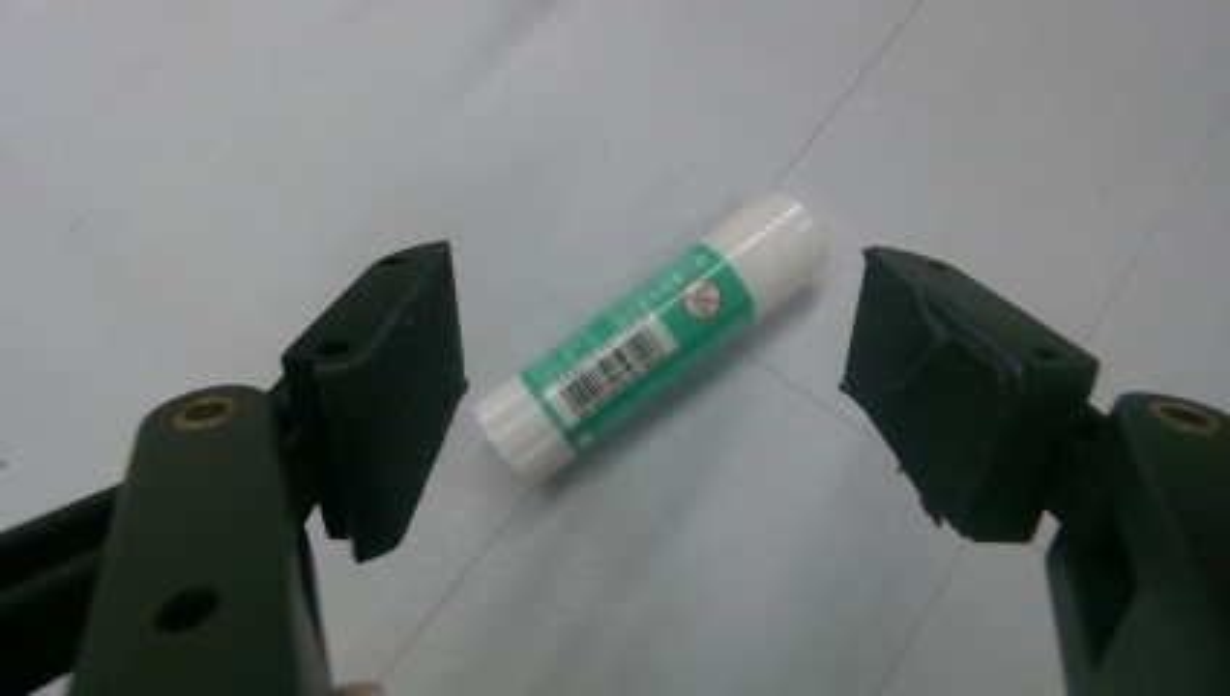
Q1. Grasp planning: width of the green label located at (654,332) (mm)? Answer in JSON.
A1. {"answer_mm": 23}

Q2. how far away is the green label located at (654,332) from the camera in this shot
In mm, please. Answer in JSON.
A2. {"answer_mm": 150}

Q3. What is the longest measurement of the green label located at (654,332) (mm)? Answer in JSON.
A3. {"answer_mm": 55}

